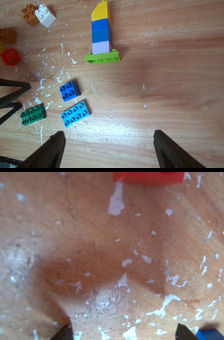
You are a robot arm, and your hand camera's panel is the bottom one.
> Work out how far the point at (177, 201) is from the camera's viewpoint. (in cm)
about 8.4 cm
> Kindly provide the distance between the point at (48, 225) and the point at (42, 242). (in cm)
about 1.0 cm
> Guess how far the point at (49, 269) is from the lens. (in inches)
about 3.2 in
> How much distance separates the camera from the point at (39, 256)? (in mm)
about 76 mm
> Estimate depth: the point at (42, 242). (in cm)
about 7.4 cm
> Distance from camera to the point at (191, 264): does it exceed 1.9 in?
yes
